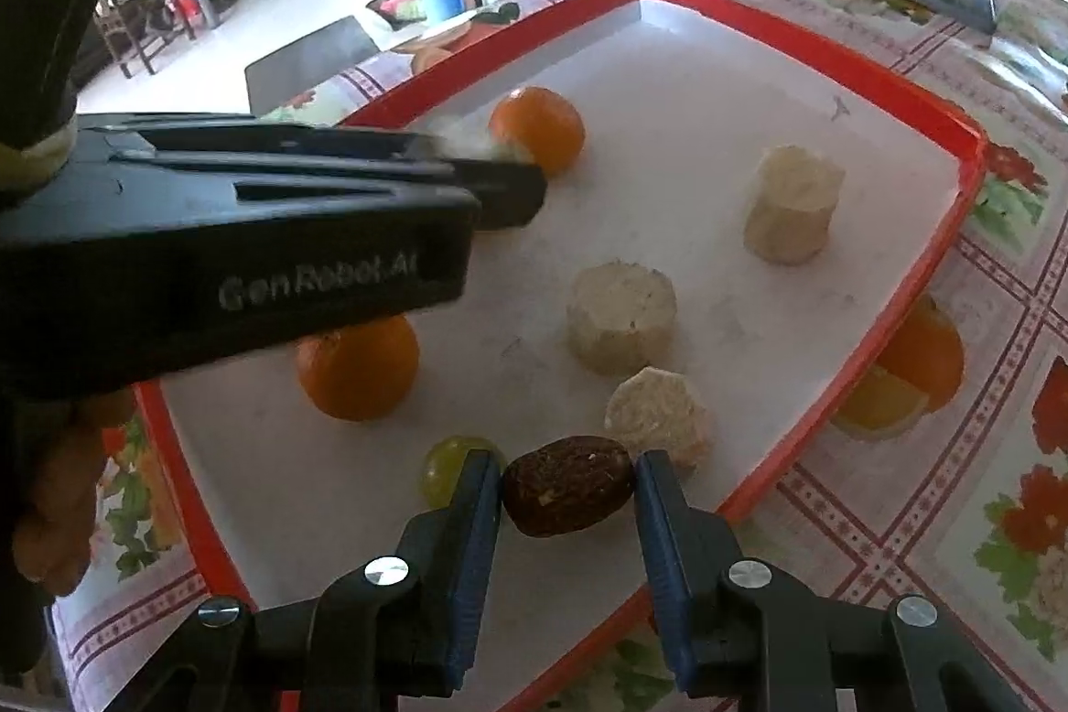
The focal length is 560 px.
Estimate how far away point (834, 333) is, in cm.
16.1
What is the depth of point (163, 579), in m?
0.137
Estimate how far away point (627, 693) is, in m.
0.116
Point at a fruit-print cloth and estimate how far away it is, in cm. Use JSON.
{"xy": [1024, 461], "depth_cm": 12.8}
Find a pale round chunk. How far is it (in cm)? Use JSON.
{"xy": [622, 308], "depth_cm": 14.9}
